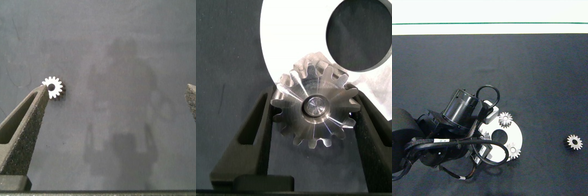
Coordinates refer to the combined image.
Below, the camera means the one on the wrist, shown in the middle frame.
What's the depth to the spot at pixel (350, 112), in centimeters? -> Roughly 10.0 centimeters.
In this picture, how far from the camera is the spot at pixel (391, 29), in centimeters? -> Roughly 12.5 centimeters.
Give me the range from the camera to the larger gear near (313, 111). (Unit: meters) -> Roughly 0.102 meters.
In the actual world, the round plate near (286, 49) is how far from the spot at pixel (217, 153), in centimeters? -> Roughly 10.2 centimeters.
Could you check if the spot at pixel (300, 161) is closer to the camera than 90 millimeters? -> No.
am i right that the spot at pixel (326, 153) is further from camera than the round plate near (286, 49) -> Yes.
